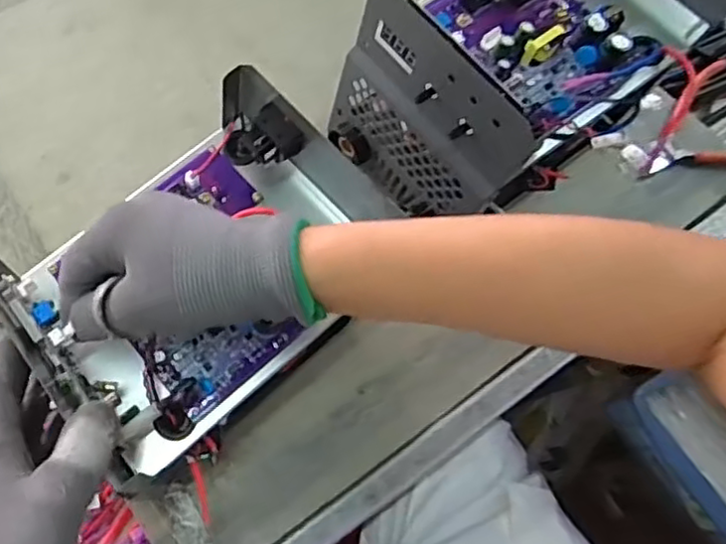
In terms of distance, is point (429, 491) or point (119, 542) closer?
point (119, 542)

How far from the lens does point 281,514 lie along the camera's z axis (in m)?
0.50

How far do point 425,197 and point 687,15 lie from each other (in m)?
0.21

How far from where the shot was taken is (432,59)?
43.9 centimetres

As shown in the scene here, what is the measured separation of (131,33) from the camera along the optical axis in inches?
23.68

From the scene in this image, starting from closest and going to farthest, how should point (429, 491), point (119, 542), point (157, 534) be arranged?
point (157, 534) → point (119, 542) → point (429, 491)

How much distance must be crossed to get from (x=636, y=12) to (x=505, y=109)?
0.20 m

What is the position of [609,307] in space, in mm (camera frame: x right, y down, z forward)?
(103, 14, 331)

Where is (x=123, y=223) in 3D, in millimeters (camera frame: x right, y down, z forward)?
(-119, -24, 308)

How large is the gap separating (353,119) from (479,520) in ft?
1.19

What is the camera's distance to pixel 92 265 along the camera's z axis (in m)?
0.31

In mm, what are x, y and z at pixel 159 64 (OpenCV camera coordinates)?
(-195, -199, 593)

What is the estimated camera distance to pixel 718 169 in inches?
25.71

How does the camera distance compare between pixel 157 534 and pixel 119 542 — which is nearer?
pixel 157 534

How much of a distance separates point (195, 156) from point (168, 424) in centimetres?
17.6

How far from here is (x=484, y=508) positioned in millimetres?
634

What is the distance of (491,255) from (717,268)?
0.292 feet

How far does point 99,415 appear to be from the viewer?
0.30 m

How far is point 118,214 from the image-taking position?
31.4cm

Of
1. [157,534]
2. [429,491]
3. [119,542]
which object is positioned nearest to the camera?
[157,534]

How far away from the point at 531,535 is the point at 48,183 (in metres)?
0.52

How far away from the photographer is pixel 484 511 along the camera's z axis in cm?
63.2
